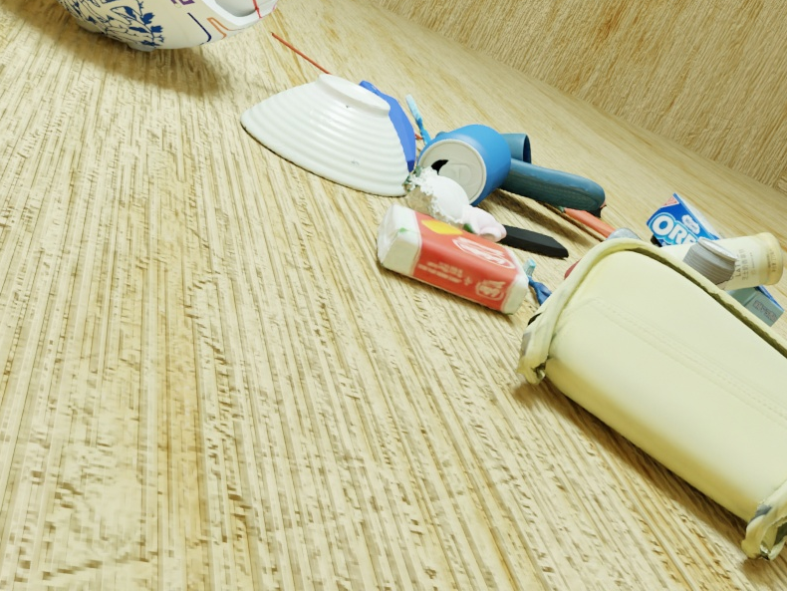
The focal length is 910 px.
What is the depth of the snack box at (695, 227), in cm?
107.6
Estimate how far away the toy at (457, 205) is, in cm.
84.9
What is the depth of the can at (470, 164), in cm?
96.2
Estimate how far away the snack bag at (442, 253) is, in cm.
71.8
